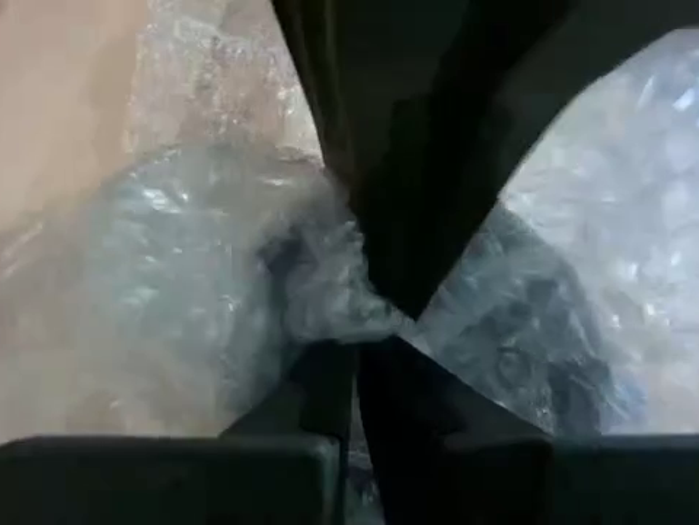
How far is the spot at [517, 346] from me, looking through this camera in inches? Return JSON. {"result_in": 5.1}
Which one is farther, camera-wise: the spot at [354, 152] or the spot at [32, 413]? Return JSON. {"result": "spot at [32, 413]"}
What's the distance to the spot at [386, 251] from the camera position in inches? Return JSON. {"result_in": 3.1}
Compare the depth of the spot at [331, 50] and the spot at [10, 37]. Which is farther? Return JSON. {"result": "spot at [10, 37]"}
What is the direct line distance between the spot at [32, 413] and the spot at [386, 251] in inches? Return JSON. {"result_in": 4.8}
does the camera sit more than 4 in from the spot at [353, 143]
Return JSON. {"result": false}
